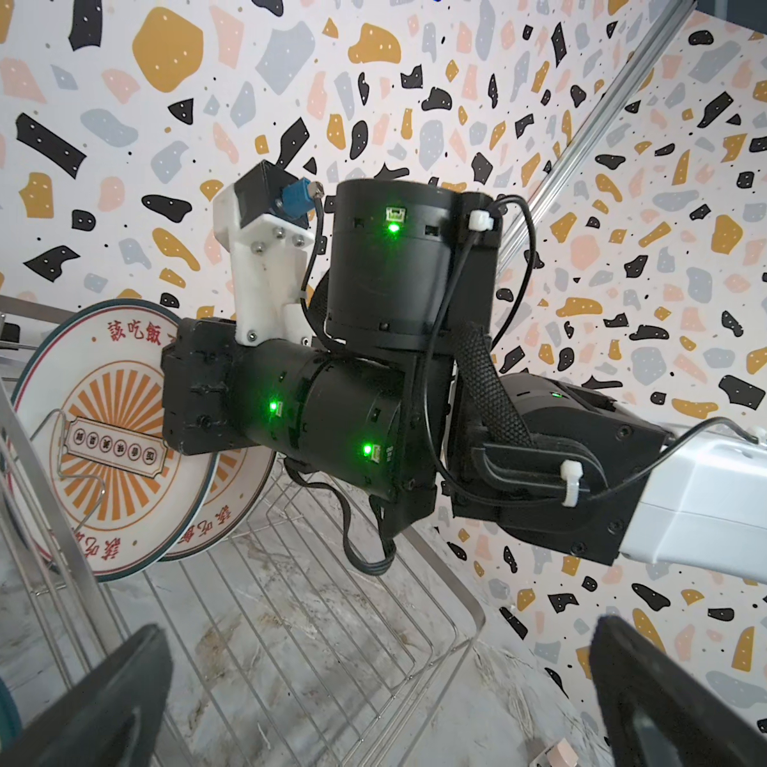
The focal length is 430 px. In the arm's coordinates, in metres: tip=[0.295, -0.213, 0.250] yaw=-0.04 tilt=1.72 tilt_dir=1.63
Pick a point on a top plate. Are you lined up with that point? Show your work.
Top plate: pixel (85, 392)
Where the gripper would land if lowered vertically: below the image
Gap right in the image ≈ -0.171 m
Gap up in the image ≈ 0.233 m
Image right, in the arm's axes = (cos(yaw), sin(yaw)) = (cos(-0.04), sin(-0.04)) = (0.999, -0.040)
Image up, in the arm's axes = (-sin(yaw), cos(yaw)) = (0.040, 0.999)
Move = gap right · image right + gap up · image up = -0.171 · (0.999, -0.040) + 0.233 · (0.040, 0.999) = (-0.162, 0.240) m
New position = tip + move = (0.295, -0.213) + (-0.162, 0.240) = (0.133, 0.027) m
Distance to move = √((-0.162)² + 0.240²) = 0.290 m
Lined up (within 0.02 m)? 0.290 ≥ 0.02, so no
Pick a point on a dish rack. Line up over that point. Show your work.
Dish rack: pixel (320, 656)
Where the gripper would land if lowered vertically: below the image
Gap right in the image ≈ 0.100 m
Gap up in the image ≈ 0.247 m
Image right, in the arm's axes = (cos(yaw), sin(yaw)) = (cos(-0.04), sin(-0.04)) = (0.999, -0.040)
Image up, in the arm's axes = (-sin(yaw), cos(yaw)) = (0.040, 0.999)
Move = gap right · image right + gap up · image up = 0.100 · (0.999, -0.040) + 0.247 · (0.040, 0.999) = (0.110, 0.243) m
New position = tip + move = (0.295, -0.213) + (0.110, 0.243) = (0.405, 0.030) m
Distance to move = √(0.110² + 0.243²) = 0.267 m
Already lined up (within 0.02 m)? 0.267 ≥ 0.02, so no
